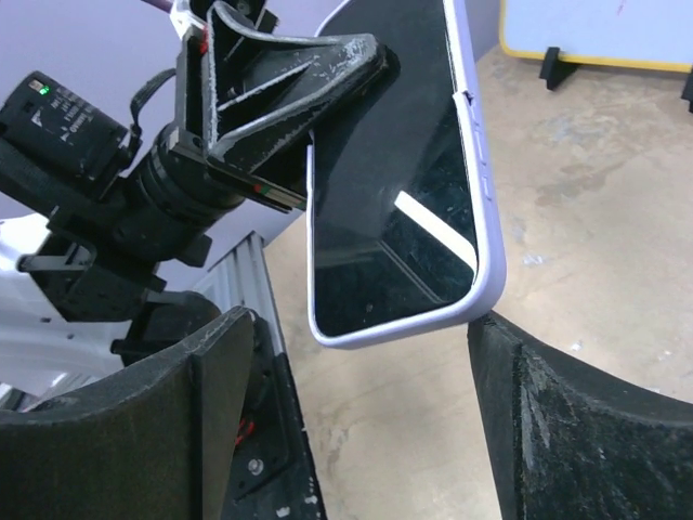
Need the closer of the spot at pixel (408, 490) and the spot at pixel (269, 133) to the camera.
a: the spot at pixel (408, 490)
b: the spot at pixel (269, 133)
b
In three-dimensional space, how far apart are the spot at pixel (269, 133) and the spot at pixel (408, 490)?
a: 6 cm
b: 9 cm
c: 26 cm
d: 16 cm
c
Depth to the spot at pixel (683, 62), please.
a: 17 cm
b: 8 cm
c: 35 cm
c
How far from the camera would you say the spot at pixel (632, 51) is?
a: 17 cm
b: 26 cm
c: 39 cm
c
